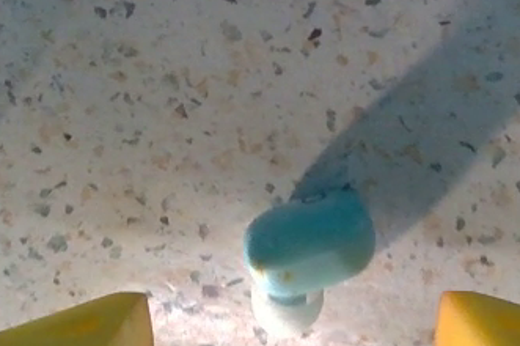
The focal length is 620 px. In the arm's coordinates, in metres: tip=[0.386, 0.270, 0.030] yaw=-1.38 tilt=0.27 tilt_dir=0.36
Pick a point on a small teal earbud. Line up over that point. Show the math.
Small teal earbud: at (307, 246)
Spot straight below the gripper: (293, 307)
Gap right in the picture ≈ 0.002 m
Gap up in the picture ≈ 0.011 m
Picture right, in the arm's axes = (cos(yaw), sin(yaw)) = (cos(-1.38), sin(-1.38)) = (0.190, -0.982)
Picture up, in the arm's axes = (-sin(yaw), cos(yaw)) = (0.982, 0.190)
Move = gap right · picture right + gap up · picture up = 0.002 · (0.190, -0.982) + 0.011 · (0.982, 0.190) = (0.011, 0.000) m
Target = tip + move = (0.386, 0.270) + (0.011, 0.000) = (0.397, 0.270) m
Distance to move = √(0.011² + 0.000²) = 0.011 m
Lined up to begin with (within 0.02 m)? 0.011 < 0.02, so yes
